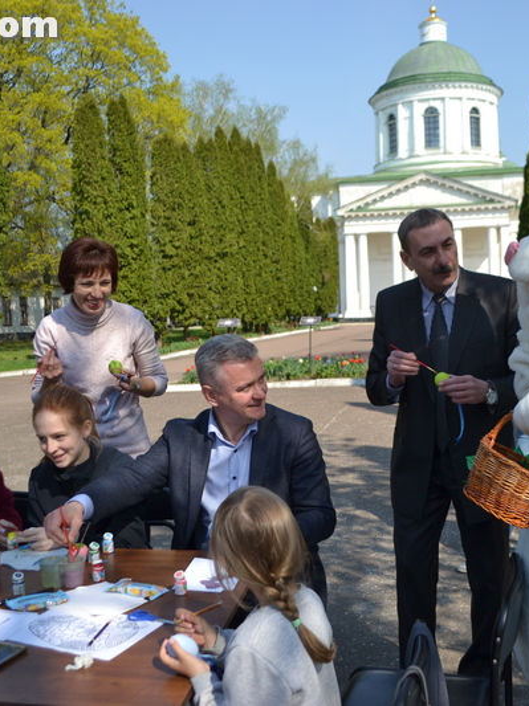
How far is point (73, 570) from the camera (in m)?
2.582
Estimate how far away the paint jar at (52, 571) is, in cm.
255.7
